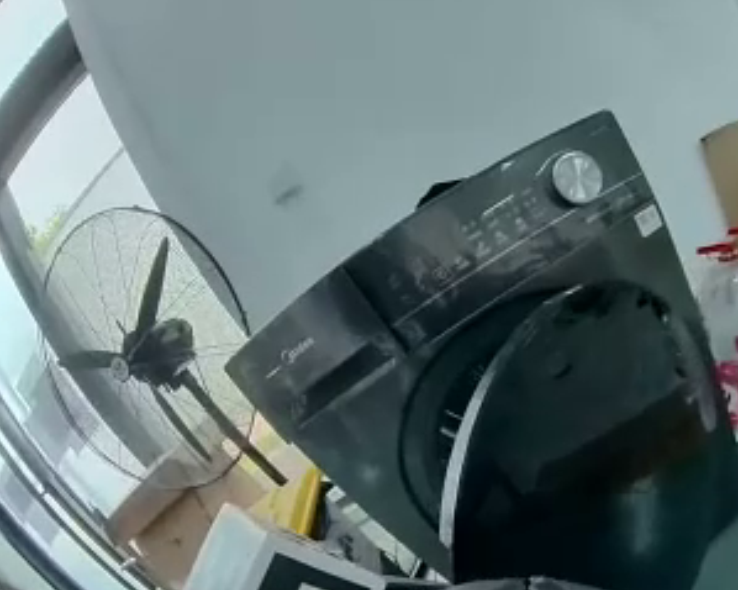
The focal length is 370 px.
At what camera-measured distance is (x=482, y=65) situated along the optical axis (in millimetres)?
1157

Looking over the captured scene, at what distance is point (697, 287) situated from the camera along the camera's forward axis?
920 millimetres

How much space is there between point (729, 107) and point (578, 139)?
135.1 cm

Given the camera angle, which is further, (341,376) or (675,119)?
(675,119)

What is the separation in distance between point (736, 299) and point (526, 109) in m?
0.883

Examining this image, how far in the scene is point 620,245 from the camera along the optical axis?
42.1cm

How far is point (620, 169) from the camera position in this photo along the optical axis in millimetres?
417

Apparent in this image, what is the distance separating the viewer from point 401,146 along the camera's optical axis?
122.0 centimetres

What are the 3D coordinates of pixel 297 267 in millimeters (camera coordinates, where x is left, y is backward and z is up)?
(227, -1298, 87)

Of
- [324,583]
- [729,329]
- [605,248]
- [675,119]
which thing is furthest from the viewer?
[675,119]

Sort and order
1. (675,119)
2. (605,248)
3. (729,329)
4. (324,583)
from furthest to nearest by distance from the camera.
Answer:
(675,119)
(729,329)
(605,248)
(324,583)

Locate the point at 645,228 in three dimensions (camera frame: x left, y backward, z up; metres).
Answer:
(-0.349, -0.415, 0.112)

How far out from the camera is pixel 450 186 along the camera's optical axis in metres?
0.708

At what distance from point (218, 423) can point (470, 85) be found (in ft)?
4.194

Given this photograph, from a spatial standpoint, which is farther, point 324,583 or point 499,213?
point 499,213

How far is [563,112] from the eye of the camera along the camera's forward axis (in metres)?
1.130

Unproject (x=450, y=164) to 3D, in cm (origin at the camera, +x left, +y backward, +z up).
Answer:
(-23.3, -120.2, 41.9)

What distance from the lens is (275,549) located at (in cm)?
15.4

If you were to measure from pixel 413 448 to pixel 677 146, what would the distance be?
1.409 m

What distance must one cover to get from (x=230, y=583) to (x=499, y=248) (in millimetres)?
412

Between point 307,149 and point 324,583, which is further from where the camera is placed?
point 307,149

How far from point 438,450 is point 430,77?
1145 mm

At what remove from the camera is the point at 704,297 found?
838mm
